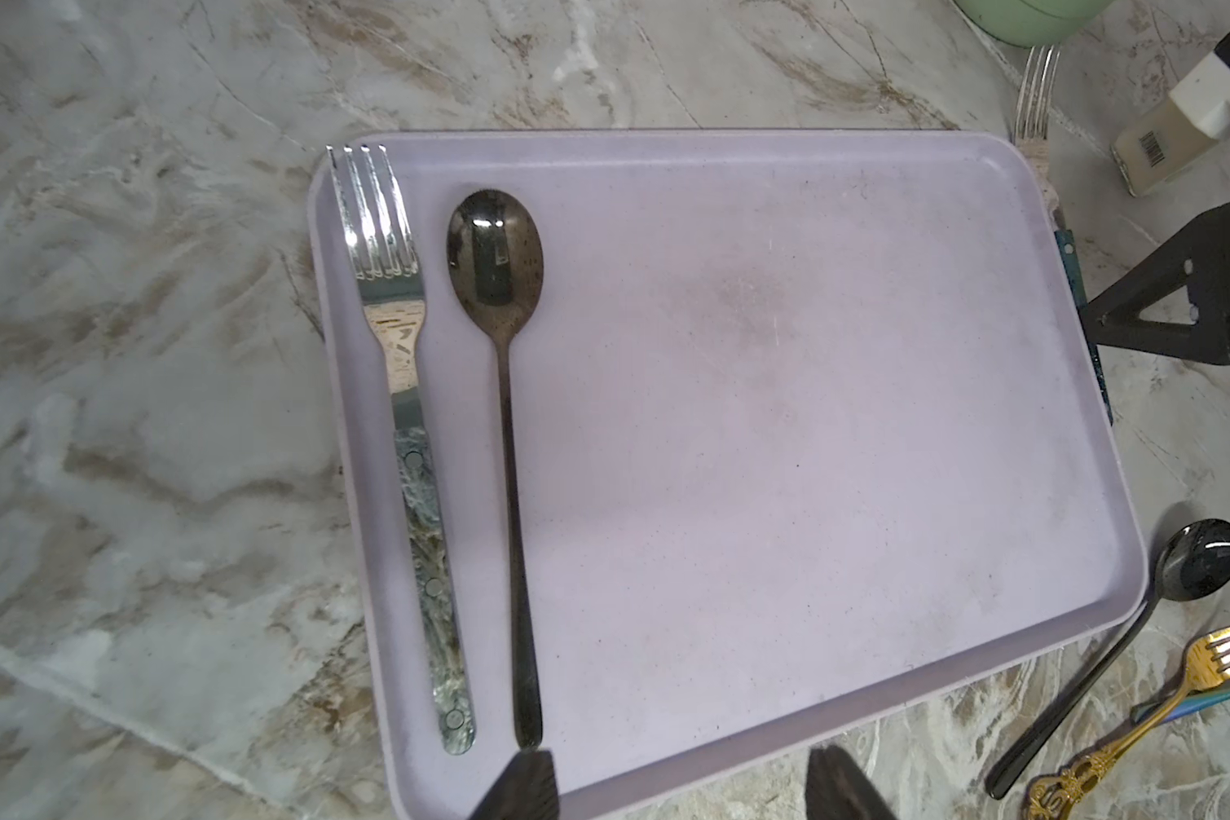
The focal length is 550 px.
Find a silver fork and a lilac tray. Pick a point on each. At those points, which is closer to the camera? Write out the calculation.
Silver fork: at (410, 430), depth ≈ 21.1 cm
Lilac tray: at (804, 422), depth ≈ 26.3 cm
Depths: 21.1 < 26.3
Answer: silver fork
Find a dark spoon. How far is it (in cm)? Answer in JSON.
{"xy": [508, 430], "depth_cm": 22.3}
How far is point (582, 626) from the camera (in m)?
0.22
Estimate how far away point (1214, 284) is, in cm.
25.1
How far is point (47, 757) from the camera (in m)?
0.17
